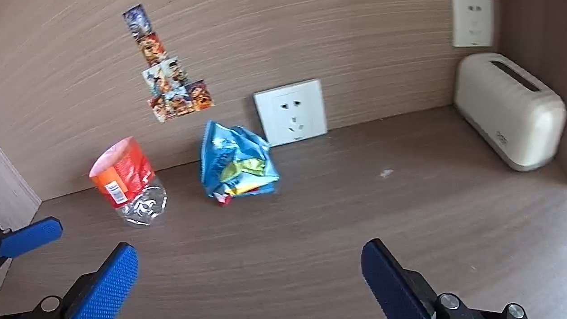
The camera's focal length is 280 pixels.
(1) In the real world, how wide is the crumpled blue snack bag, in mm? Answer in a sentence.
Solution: The true width of the crumpled blue snack bag is 83 mm.
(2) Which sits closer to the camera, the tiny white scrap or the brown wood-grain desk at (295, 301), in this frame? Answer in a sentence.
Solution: Measured from the camera, the closer of the tiny white scrap and the brown wood-grain desk is the brown wood-grain desk.
